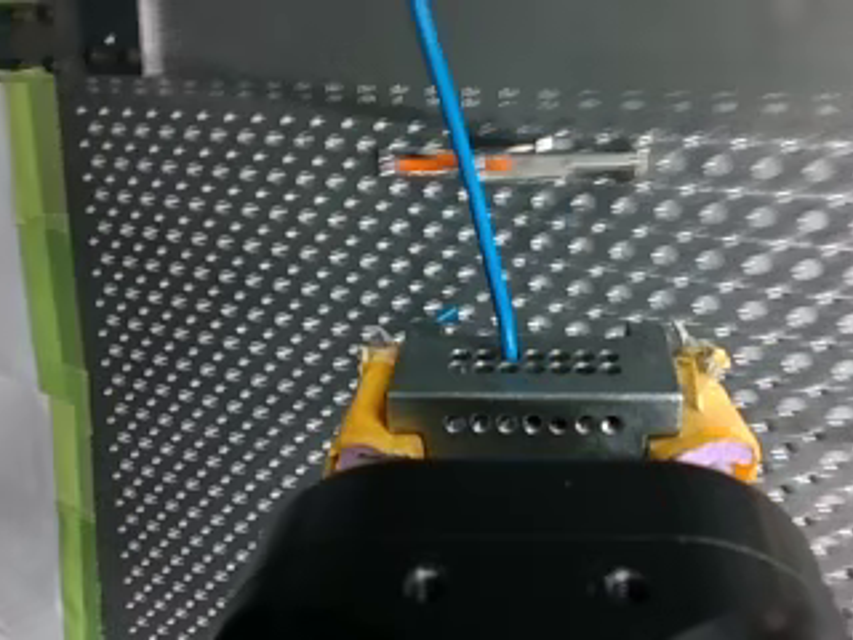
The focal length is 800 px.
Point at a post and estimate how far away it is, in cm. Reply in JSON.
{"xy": [582, 164], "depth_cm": 36.6}
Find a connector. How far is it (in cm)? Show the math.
Pixel: (534, 388)
Edge pixels: (390, 390), (681, 390)
Size in the image = 681 - 390 = 291 px
True size ~ 4.4 cm
Distance = focal length * true size / size in the image = 800 * 4.4 / 291 = 12.1 cm
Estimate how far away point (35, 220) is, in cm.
53.2
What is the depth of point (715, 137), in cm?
34.0
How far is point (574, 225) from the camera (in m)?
0.375
